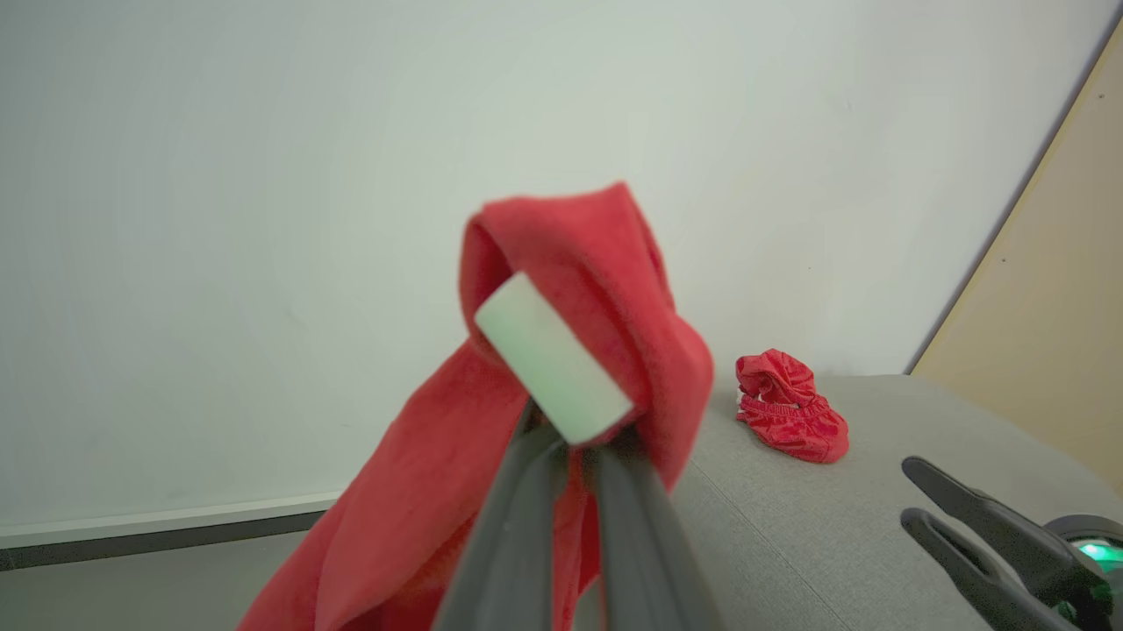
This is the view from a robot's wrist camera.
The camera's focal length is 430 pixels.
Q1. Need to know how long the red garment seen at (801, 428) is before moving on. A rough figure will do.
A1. approximately 7 inches

